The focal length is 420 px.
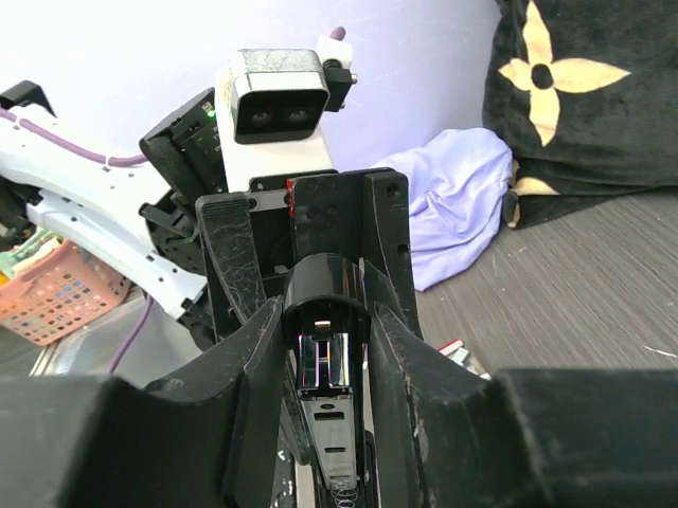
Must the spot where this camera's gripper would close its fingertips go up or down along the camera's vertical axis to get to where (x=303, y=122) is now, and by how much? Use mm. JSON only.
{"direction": "up", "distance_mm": 86}

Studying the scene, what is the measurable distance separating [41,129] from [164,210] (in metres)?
0.143

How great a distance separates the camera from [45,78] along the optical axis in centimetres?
57.1

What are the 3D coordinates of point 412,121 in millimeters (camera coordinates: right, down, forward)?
(139, -241, 727)

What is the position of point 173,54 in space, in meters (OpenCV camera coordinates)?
(-0.224, -0.286, 0.578)

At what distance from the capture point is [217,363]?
84mm

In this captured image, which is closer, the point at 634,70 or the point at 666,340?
the point at 666,340

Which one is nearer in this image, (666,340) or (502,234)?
(666,340)

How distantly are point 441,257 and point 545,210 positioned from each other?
149 mm

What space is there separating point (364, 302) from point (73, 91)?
2.135 feet

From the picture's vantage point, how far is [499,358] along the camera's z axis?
1.426 feet

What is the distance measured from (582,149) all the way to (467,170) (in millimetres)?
135

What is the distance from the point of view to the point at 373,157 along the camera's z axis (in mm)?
762

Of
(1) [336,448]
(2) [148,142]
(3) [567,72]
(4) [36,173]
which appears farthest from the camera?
(3) [567,72]

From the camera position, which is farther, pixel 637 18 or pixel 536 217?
pixel 536 217

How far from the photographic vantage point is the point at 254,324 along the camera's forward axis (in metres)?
0.116

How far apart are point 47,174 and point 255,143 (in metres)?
0.254

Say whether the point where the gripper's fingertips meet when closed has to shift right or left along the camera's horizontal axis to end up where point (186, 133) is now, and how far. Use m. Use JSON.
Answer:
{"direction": "left", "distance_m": 0.085}

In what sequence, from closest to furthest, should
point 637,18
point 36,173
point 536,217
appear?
point 36,173 → point 637,18 → point 536,217

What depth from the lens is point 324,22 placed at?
61.7cm

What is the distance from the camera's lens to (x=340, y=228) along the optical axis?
0.709ft

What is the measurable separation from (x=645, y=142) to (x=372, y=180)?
40.5 cm

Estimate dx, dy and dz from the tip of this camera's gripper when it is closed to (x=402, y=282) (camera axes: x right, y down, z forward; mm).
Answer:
(37, -6, 61)

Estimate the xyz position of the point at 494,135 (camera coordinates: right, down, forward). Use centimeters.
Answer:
(22.1, -16.9, 56.9)

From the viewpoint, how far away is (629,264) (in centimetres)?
44.3

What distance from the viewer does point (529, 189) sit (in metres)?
0.558

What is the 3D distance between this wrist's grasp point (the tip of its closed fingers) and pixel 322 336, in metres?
0.034
